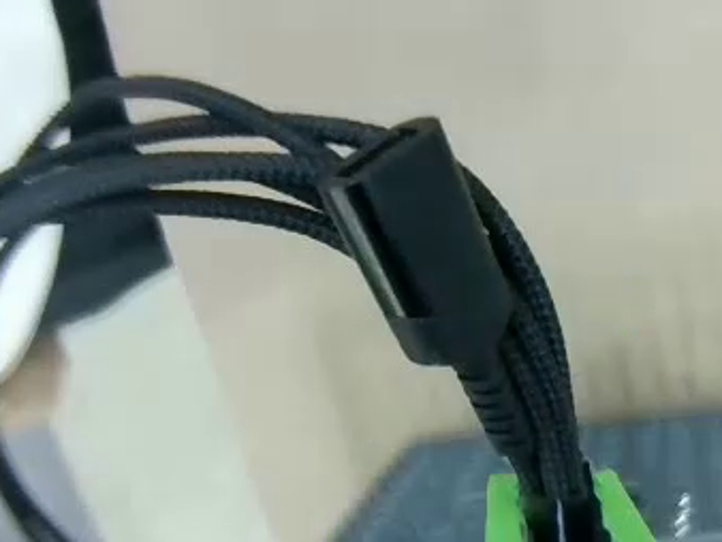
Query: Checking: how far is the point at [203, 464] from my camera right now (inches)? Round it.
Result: 70 in or so.
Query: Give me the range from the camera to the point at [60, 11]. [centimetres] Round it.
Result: Estimated at 41 cm.
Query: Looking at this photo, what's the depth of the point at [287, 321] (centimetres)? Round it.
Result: 42 cm from the camera.
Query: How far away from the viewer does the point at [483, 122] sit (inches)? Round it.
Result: I'd estimate 14 in.
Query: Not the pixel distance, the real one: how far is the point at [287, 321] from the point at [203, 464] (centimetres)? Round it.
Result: I'd say 145 cm.
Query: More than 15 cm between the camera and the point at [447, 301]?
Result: No.
